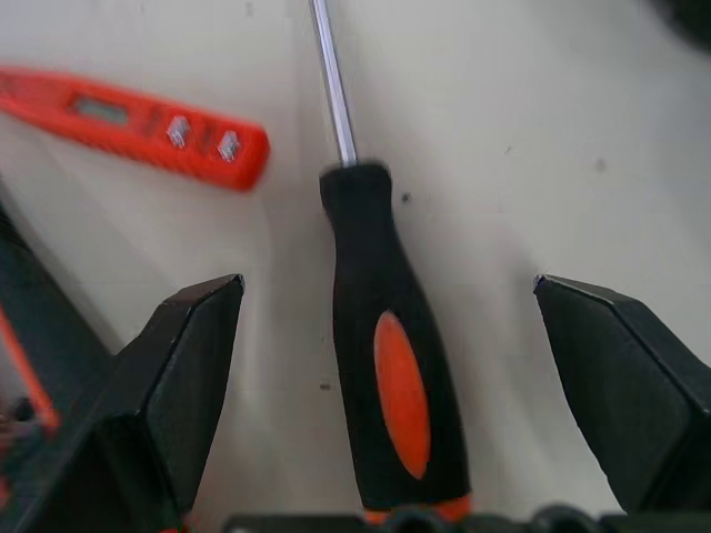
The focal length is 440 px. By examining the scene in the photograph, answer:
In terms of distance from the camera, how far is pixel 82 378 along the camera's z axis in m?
0.097

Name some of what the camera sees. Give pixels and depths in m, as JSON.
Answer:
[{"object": "screwdriver", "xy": [388, 379], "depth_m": 0.092}]

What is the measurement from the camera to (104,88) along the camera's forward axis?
12.1 centimetres

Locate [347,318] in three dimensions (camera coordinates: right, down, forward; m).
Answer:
(-0.002, 0.012, 0.099)

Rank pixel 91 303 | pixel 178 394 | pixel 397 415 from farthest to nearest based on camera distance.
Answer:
pixel 91 303 → pixel 397 415 → pixel 178 394

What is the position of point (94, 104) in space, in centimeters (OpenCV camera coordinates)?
(-7.1, -4.5, 12.0)

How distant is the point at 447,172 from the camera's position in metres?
0.126

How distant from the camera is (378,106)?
0.131 m

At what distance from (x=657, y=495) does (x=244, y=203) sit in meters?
0.107

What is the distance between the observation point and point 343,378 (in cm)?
9.8

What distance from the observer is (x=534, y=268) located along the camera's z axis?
0.383 feet

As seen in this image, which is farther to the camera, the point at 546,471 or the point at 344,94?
the point at 344,94

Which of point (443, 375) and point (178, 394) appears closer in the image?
point (178, 394)

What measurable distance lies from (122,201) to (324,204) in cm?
5.8

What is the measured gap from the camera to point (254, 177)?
0.391 feet

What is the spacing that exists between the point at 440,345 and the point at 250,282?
5.1 centimetres

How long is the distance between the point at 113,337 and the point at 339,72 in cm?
9.9

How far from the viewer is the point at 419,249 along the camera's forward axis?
0.119 meters
